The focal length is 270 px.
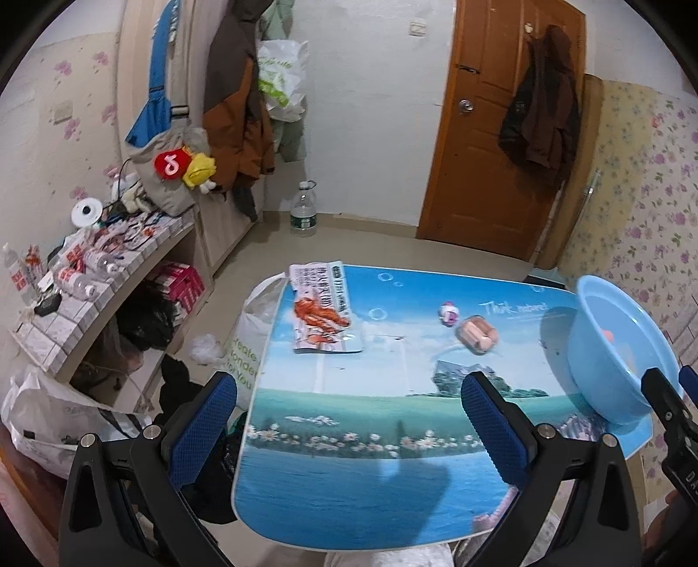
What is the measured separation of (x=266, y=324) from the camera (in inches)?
24.01

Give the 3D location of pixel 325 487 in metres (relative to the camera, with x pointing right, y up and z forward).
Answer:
(-0.017, -0.147, 0.166)

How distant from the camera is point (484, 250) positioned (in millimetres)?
1656

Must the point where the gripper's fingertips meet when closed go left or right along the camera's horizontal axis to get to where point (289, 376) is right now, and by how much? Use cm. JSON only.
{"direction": "left", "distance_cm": 5.6}

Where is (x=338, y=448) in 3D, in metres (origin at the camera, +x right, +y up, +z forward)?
(-0.007, -0.125, 0.193)

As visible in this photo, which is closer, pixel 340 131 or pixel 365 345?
pixel 365 345

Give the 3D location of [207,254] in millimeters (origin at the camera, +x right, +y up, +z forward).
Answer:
(-601, 176, 1022)

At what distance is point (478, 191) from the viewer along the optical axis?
139.6 centimetres

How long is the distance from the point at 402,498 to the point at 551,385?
0.229 m

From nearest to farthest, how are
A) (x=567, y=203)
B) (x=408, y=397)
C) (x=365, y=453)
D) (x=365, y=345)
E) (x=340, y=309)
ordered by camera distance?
1. (x=365, y=453)
2. (x=408, y=397)
3. (x=365, y=345)
4. (x=340, y=309)
5. (x=567, y=203)

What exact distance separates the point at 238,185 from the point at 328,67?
83.8 cm

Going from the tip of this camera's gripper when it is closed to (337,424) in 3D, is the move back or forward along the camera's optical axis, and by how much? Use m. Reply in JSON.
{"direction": "forward", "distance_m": 0.081}

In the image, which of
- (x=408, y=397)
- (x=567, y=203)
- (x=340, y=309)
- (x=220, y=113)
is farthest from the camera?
(x=567, y=203)

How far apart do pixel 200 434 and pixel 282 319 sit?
23.5cm

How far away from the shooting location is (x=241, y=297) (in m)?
1.119

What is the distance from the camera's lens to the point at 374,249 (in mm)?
1509

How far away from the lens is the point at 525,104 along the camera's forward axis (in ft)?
2.901

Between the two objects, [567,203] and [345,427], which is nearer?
[345,427]

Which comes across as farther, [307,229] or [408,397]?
[307,229]

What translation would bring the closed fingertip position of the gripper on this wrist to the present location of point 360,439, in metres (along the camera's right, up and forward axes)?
(0.011, -0.086, 0.070)

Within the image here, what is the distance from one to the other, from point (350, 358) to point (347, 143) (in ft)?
4.578

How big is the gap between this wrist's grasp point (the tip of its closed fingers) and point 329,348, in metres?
0.138

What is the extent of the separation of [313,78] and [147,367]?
1.539 meters

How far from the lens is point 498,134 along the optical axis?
1145mm

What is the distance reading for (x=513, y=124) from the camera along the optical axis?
101.0cm

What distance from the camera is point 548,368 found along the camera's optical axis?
0.874ft

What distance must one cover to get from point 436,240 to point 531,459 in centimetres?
173.5
